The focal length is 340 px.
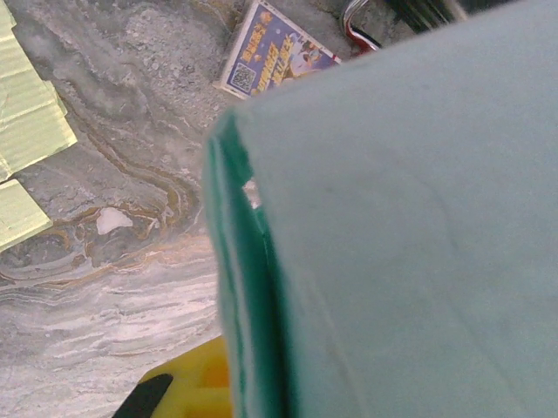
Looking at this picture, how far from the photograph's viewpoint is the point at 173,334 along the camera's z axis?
0.279 metres

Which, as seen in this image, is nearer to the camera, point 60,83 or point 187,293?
point 60,83

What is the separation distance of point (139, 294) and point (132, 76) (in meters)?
0.152

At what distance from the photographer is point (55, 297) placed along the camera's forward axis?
0.725 feet

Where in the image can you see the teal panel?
(410, 226)

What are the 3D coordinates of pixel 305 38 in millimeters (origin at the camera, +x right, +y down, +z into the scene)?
(15, -116, 231)

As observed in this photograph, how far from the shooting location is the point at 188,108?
0.739 feet

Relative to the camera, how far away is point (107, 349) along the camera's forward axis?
0.829 ft

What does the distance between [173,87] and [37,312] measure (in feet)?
0.556

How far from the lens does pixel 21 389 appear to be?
23.0cm

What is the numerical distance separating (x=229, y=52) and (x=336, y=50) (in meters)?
0.090

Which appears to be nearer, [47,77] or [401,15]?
[47,77]

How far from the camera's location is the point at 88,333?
0.241m

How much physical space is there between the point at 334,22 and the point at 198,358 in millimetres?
262

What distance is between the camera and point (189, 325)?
28.4cm

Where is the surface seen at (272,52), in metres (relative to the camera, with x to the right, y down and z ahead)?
(-0.007, -0.103, 0.222)

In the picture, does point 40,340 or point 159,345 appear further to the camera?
point 159,345

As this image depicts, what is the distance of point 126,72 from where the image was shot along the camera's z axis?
200mm

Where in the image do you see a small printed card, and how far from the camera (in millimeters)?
(275, 52), 223 millimeters
